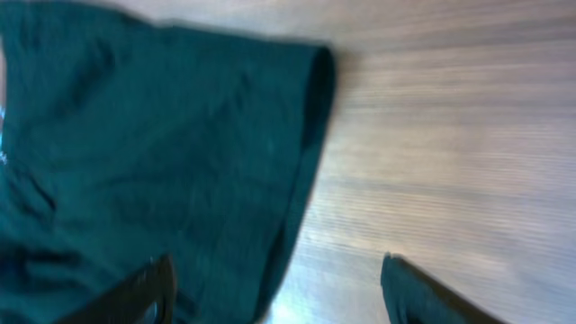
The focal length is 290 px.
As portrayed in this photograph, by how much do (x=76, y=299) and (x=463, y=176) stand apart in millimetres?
440

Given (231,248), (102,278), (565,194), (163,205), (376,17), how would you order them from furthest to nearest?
(102,278) → (163,205) → (231,248) → (376,17) → (565,194)

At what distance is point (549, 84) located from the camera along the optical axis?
17.3 cm

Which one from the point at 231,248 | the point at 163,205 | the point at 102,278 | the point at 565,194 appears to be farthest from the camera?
the point at 102,278

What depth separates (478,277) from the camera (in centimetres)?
18.9

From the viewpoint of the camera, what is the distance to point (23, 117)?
41.3cm

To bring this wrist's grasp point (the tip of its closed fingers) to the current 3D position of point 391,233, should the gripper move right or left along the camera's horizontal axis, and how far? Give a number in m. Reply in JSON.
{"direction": "right", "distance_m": 0.077}

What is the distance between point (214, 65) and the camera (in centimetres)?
27.3

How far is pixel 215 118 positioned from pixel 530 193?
0.800 feet

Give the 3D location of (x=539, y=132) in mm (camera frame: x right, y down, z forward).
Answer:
(154, -17, 175)

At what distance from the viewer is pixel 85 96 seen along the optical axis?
0.359 meters

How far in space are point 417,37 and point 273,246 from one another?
0.646 feet

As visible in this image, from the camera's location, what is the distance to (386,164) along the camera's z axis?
0.698 ft

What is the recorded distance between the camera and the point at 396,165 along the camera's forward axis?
210 mm

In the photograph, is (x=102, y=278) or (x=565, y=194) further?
(x=102, y=278)

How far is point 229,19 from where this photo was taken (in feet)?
0.884

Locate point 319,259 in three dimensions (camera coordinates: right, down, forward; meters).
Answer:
(0.028, 0.080, 0.235)

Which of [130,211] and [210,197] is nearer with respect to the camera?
[210,197]

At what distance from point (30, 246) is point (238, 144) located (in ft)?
1.171

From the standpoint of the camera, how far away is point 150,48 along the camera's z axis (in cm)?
31.1

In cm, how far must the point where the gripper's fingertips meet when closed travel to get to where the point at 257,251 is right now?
17.2

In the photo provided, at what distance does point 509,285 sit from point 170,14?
36.7 centimetres

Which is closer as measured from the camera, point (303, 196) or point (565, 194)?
point (565, 194)

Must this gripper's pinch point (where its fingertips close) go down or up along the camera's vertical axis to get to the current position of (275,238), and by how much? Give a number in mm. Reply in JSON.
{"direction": "down", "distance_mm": 32}

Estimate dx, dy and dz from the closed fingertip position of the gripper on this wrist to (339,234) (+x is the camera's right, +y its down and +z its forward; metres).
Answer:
(0.043, 0.023, 0.133)

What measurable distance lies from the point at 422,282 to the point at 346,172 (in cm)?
15.5

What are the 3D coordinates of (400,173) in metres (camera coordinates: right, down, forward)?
(0.082, 0.009, 0.209)
